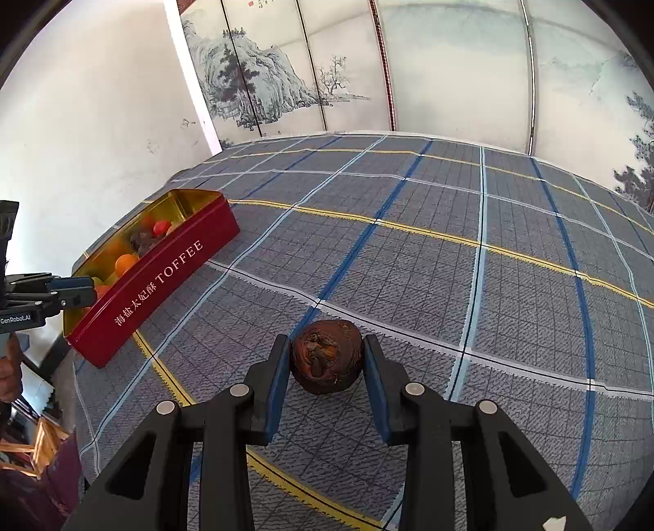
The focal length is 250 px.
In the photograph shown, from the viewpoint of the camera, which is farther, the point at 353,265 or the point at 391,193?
the point at 391,193

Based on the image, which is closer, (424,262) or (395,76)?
(424,262)

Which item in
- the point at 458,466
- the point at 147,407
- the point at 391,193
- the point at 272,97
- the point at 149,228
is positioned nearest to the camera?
the point at 458,466

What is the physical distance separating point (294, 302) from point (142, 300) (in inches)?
6.00

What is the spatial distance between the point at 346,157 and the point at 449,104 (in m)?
0.54

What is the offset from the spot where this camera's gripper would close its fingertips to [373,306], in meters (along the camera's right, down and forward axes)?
(0.031, -0.017, 0.038)

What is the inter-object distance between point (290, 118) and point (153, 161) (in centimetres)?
102.3

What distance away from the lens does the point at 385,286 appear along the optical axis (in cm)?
17.7

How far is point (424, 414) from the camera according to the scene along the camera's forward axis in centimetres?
6.2

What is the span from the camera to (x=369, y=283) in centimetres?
18.2

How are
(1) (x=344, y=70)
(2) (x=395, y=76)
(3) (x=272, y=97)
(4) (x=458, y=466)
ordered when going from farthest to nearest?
(3) (x=272, y=97), (1) (x=344, y=70), (2) (x=395, y=76), (4) (x=458, y=466)

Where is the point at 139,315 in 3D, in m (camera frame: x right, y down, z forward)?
(-0.180, 0.036, 0.193)

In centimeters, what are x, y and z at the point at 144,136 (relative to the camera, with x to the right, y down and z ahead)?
(-124.6, -97.3, 118.3)

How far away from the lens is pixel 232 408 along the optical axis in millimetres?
65

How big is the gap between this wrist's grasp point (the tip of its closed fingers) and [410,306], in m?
0.07

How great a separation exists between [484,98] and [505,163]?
1.493 ft

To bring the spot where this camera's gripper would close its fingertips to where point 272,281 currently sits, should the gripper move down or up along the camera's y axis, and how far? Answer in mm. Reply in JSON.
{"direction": "up", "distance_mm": 34}

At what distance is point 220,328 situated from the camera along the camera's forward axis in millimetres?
176

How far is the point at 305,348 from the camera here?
0.11 metres

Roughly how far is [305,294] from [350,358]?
0.09 metres

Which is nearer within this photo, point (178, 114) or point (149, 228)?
point (149, 228)

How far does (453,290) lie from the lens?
16.3cm

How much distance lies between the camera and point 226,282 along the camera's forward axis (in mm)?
213

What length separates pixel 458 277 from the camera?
0.17 metres

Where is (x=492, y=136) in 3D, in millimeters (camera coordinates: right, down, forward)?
(533, -453, 580)

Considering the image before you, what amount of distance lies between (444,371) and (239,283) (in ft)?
0.57

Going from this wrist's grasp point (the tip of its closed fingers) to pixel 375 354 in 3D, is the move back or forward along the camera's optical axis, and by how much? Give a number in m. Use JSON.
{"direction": "back", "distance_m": 0.033}
